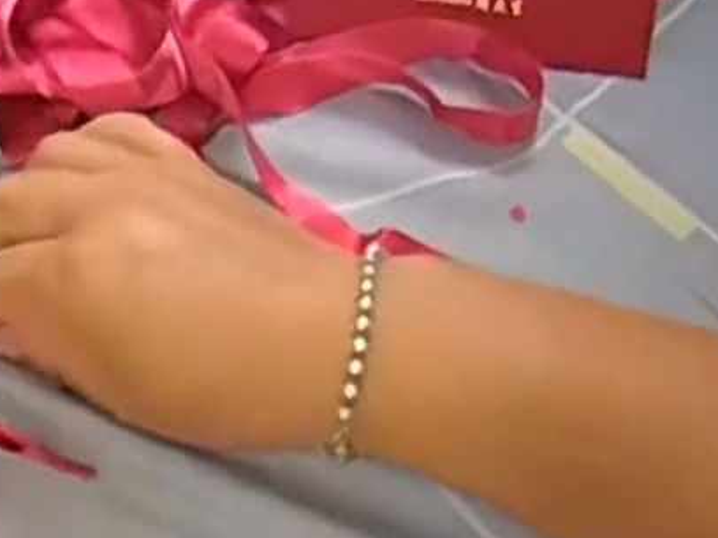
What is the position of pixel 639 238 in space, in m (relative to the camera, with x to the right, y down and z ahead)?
(0.097, -0.011, 0.439)

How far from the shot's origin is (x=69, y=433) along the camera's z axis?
0.370 metres

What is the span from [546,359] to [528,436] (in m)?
0.022

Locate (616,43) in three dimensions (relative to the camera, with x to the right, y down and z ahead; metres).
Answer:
(0.100, -0.088, 0.485)

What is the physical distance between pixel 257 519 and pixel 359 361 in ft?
0.210

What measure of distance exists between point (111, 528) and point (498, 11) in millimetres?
248

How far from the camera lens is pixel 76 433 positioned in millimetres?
370

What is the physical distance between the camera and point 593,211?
44.3cm

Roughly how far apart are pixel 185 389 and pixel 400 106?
17.5 centimetres

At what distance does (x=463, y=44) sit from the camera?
46.5 cm

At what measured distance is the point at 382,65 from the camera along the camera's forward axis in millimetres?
453

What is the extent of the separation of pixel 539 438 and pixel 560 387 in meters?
0.017

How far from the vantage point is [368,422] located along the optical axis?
0.327 meters

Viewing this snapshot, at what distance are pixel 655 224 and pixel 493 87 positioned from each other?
0.286ft

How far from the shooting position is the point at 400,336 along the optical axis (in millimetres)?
325

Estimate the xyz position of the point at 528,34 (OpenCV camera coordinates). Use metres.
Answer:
(0.067, -0.092, 0.489)

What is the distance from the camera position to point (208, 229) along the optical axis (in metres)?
0.342

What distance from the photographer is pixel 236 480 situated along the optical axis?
1.197 ft
